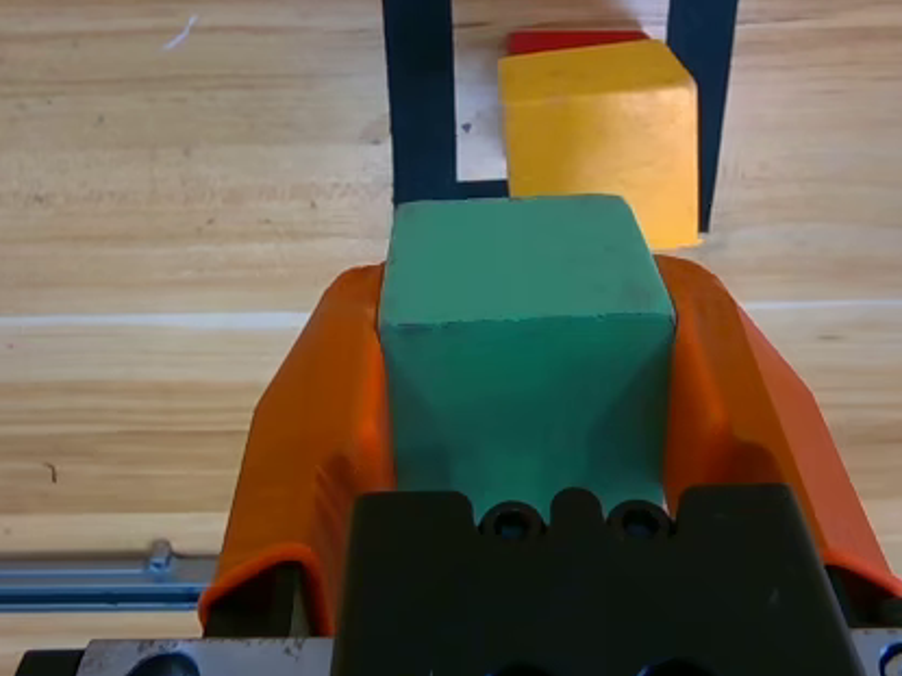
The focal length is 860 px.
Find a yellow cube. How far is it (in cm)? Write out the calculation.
Location: (594, 118)
Endpoints: (506, 158), (697, 140)
Size in pixels = sqrt((697 - 506)^2 + (158 - 140)^2) = 192 px
Physical size ≈ 4.0 cm
Distance = focal length * physical size / size in pixels = 860 * 4.0 / 192 = 17.9 cm
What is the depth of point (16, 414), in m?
0.311
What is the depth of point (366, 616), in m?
0.070
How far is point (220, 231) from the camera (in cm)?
27.7
